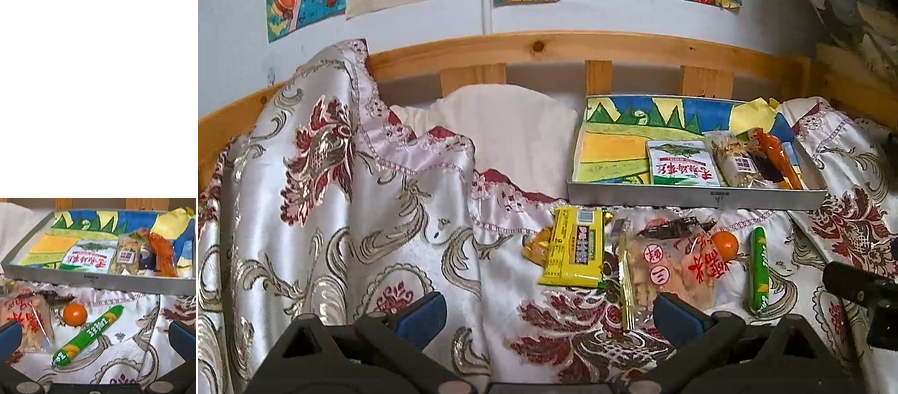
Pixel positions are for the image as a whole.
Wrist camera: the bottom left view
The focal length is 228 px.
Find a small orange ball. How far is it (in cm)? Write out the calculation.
Pixel: (75, 315)
Opposite edges: (63, 312), (87, 318)
Size in the image = √((87 - 63)² + (318 - 312)²) = 25 px
True size ≈ 3.5 cm
Distance = focal length × true size / size in the image = 228 × 3.5 / 25 = 31.9 cm
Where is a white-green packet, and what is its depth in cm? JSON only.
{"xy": [90, 258], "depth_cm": 42.3}
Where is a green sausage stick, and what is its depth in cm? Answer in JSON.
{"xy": [90, 334], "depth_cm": 26.6}
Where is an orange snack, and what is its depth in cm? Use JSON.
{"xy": [162, 252], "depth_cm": 35.3}
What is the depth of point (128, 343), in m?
0.24
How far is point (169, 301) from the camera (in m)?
0.32
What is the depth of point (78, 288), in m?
0.38
